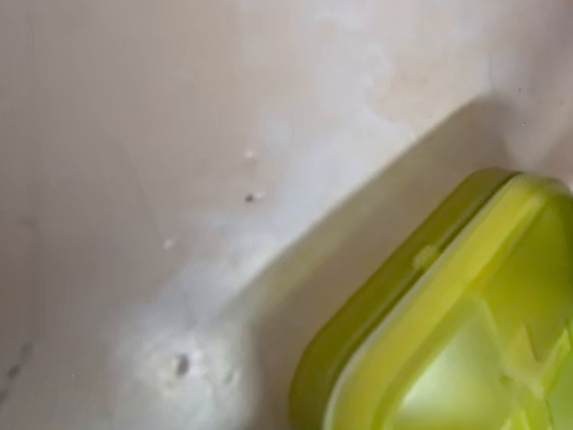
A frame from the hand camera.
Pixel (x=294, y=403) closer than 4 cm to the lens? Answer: Nope.
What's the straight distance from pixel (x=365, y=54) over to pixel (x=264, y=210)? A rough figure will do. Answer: About 3 cm.
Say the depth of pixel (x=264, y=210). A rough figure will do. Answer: About 8 cm.
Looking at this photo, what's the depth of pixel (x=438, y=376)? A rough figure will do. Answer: About 8 cm.
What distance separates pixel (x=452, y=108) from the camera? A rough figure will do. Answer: About 10 cm.
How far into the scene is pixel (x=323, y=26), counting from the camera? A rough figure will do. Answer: About 8 cm.
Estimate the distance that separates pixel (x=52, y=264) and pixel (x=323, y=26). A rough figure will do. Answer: About 4 cm.
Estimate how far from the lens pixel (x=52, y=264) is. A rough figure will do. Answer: About 7 cm.
